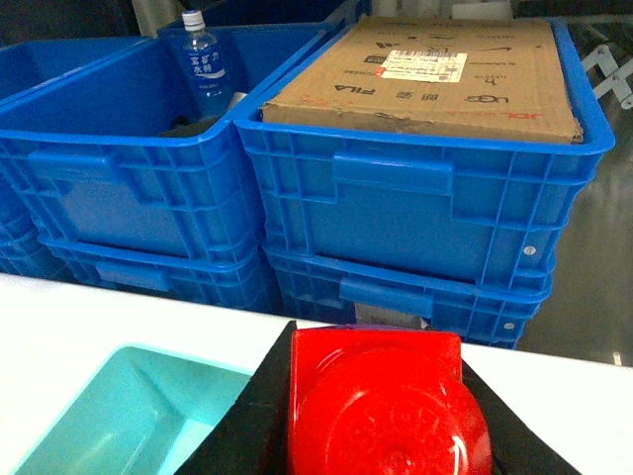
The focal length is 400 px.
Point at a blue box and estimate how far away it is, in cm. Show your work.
Position in the image: (465, 210)
Edge pixels: (257, 176), (601, 155)
Size in pixels = √((601 − 257)² + (176 − 155)²) = 345 px
True size ≈ 29.7 cm
Distance = focal length × true size ÷ size in pixels = 400 × 29.7 ÷ 345 = 34.4 cm
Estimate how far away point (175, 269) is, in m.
0.485
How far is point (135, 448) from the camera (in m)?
0.344
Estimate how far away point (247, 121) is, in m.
0.374
